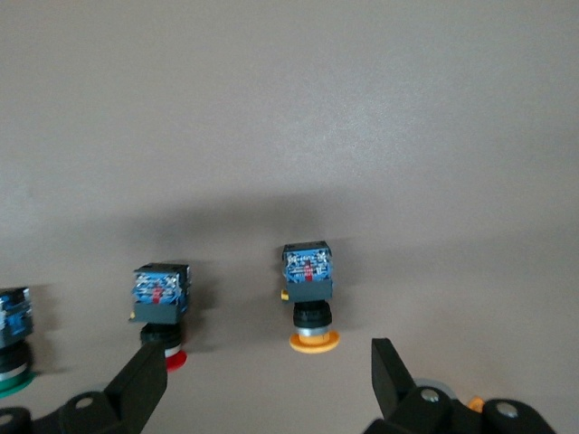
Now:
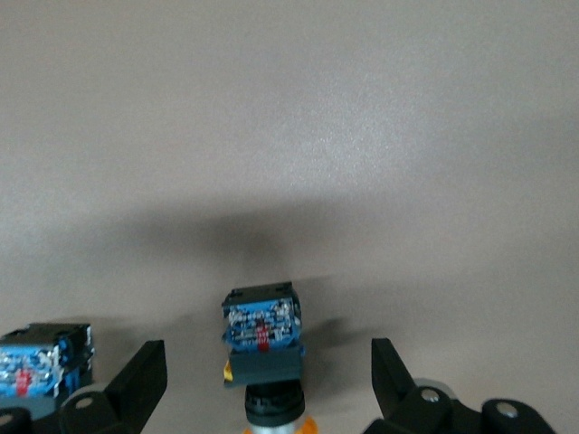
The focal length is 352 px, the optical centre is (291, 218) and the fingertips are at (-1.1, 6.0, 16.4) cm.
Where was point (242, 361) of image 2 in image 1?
[294, 287]
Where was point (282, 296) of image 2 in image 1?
[322, 247]
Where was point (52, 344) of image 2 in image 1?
[174, 273]
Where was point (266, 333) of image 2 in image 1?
[311, 269]
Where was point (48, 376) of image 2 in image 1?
[172, 292]
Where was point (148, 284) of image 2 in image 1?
[228, 240]
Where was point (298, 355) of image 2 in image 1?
[330, 285]
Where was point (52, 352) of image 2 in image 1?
[174, 277]
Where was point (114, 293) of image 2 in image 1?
[204, 245]
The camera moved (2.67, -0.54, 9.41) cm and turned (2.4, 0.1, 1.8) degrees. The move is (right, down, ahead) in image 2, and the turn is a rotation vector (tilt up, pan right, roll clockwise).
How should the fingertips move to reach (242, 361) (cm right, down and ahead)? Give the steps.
Same point in image 1: (294, 287)
Lens distortion: small
Without the rotation = (294, 287) rotated by (-2.4, -0.1, -1.8) degrees = (296, 302)
Disparity in y = 302 − 361 = -59 px
Pixels from centre = 302 − 218 = 84 px
Depth = (focal length × move down − pixels from centre × move ahead) ÷ disparity = (352 × (-0.54) − 84 × 9.41) ÷ (-59) = (-190.08 − 790.44) ÷ (-59) = -980.52 ÷ (-59) = 16.6 cm
Right of the camera = (x − centre x) × depth ÷ focal length = (242 − 291) × 16.6 ÷ 352 = -2.3 cm
Down from the camera = (y − centre y) × depth ÷ focal length = (361 − 218) × 16.6 ÷ 352 = 6.7 cm
Offset = (right, down, depth) − fingertips = (-2.3, 6.7, 16.6) − (-1.1, 6.0, 16.4) = (-1.2, 0.7, 0.2) cm
Is that point where the fingertips would close? yes
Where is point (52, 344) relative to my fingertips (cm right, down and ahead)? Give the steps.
Same point in image 1: (174, 273)
Lens distortion: small
Without the rotation = (174, 273) rotated by (-2.4, -0.1, -1.8) degrees = (174, 292)
Disparity in x = 174 − 52 = 122 px
Pixels from centre = 174 − 291 = -117 px
Depth = (focal length × move right − pixels from centre × move ahead) ÷ disparity = (352 × 2.67 − (-117) × 9.41) ÷ 122 = (939.84 − (-1100.97)) ÷ 122 = 2040.81 ÷ 122 = 16.7 cm
Right of the camera ≈ -11.5 cm
Down from the camera ≈ 6.1 cm
Offset = (right, down, depth) − fingertips = (-11.5, 6.1, 16.7) − (-1.1, 6.0, 16.4) = (-10.4, 0.1, 0.3) cm
Is that point where the fingertips would close? no
